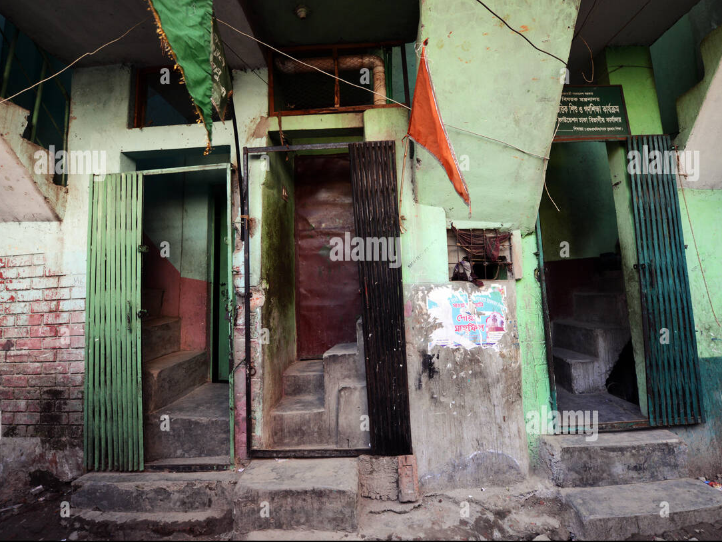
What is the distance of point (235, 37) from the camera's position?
3.82 meters

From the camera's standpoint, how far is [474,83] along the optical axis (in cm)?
328

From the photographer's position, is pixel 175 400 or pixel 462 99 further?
pixel 175 400

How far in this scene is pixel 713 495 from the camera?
323cm

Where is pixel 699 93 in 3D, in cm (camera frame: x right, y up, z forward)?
(390, 204, 394)

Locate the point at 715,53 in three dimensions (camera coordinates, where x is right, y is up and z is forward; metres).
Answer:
(3.96, 2.42, 3.82)

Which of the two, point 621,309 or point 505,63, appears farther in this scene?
point 621,309

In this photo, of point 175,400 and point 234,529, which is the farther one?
point 175,400

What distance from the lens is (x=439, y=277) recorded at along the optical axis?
146 inches

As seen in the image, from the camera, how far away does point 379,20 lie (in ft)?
13.3

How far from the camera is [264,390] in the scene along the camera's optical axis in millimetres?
3730

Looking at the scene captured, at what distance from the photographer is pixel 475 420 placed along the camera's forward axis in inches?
140

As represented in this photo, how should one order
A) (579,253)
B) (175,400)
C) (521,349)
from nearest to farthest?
(521,349), (175,400), (579,253)

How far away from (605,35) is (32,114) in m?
7.33

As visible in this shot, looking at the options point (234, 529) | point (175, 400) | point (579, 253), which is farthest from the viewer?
point (579, 253)

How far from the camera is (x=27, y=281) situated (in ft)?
13.5

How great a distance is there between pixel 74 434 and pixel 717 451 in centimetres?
743

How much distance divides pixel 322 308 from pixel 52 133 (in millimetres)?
4333

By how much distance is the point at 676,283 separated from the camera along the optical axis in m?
3.96

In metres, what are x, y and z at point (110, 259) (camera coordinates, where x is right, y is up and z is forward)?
(-2.87, 0.12, 3.95)

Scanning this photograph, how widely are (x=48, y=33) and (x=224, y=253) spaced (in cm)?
316

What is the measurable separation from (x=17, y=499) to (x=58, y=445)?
671 mm

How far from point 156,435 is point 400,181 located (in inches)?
158
